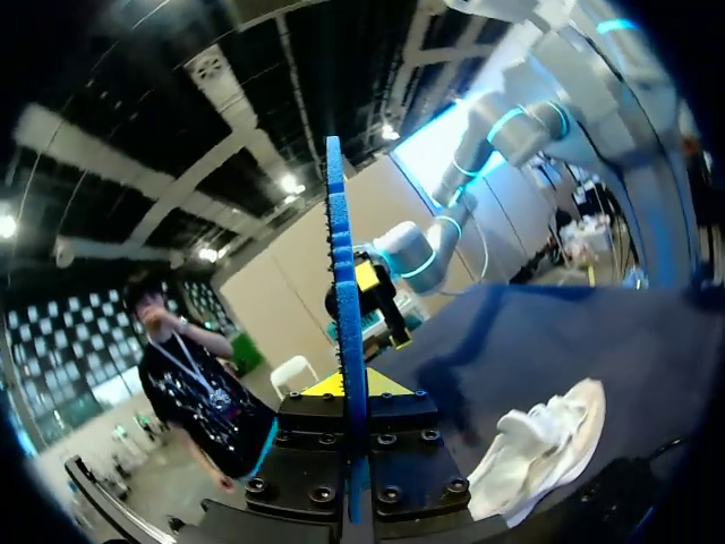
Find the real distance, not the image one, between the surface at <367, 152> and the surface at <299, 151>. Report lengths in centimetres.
Around 215.7 cm.
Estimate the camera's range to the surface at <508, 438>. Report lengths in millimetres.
About 201 mm from the camera.
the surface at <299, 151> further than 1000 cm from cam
No.
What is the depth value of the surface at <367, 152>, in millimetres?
6472 mm.
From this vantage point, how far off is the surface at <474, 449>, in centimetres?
Around 31.2 cm.
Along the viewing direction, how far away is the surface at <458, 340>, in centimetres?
It's about 72.4 cm away.
